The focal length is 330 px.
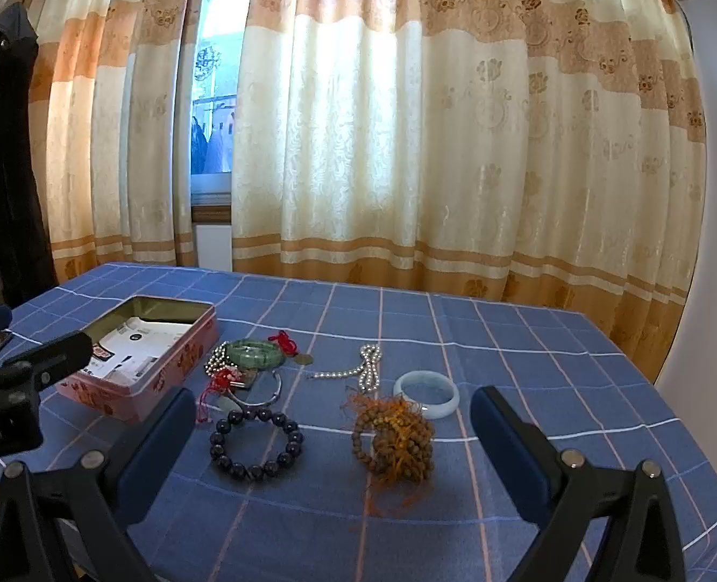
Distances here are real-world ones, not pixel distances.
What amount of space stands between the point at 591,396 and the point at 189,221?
1116 mm

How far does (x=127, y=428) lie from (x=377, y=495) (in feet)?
0.76

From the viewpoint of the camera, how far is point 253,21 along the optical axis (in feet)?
2.28

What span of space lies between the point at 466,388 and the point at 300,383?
18.8 centimetres

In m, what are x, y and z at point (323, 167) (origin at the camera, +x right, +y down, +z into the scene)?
(-0.091, -0.335, 0.850)

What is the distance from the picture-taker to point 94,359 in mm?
306

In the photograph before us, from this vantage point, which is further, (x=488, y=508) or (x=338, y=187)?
(x=338, y=187)

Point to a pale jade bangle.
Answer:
[427, 393]

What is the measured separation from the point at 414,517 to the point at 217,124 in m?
1.29

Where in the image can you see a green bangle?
(254,351)

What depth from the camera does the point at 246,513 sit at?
0.605ft

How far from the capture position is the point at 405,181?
848mm

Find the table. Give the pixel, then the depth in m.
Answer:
(555, 358), 0.422 m

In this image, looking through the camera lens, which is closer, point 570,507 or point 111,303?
point 570,507

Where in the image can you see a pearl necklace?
(367, 369)

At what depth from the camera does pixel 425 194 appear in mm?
883

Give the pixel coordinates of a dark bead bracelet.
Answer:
(257, 444)

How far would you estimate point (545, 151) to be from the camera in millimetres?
819

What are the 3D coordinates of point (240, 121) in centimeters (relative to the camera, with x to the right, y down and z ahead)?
(-31.9, -47.6, 79.0)

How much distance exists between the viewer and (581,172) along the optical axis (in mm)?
837

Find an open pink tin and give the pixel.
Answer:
(163, 385)

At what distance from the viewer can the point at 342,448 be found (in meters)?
0.26

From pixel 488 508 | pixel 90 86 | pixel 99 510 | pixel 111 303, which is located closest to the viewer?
pixel 99 510
